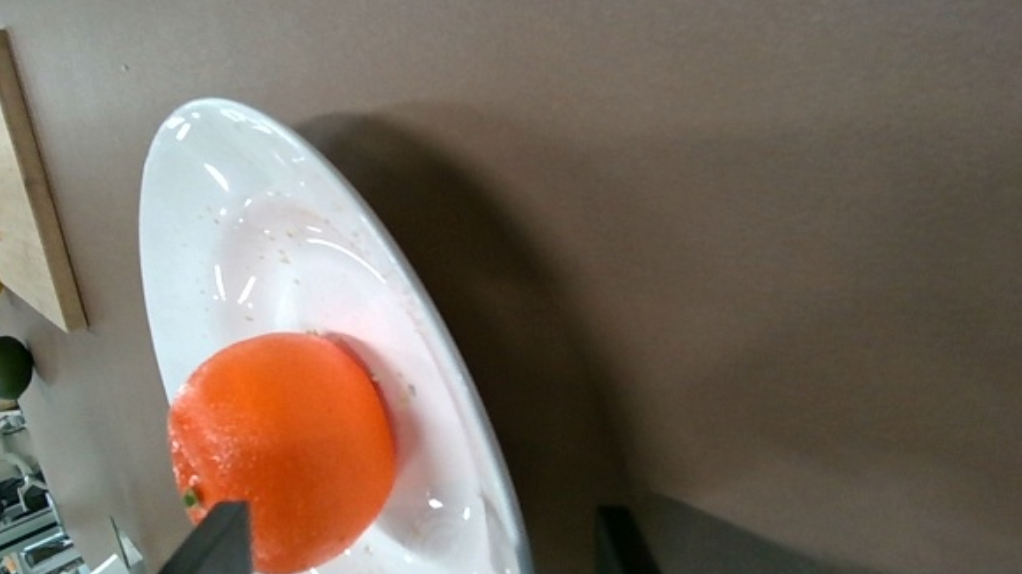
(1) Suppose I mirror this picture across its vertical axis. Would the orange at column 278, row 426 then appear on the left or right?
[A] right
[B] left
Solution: A
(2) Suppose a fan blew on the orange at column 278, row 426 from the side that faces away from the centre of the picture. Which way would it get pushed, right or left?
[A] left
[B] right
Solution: B
